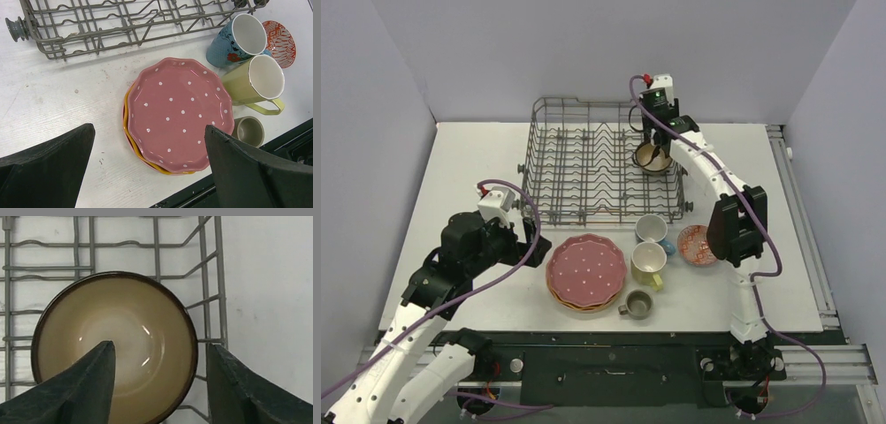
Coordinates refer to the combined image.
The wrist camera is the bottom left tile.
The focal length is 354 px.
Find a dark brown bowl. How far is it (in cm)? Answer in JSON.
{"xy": [142, 331], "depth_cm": 29.2}
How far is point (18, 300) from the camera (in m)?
0.294
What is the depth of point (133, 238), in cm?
31.6
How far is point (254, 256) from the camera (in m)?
0.339
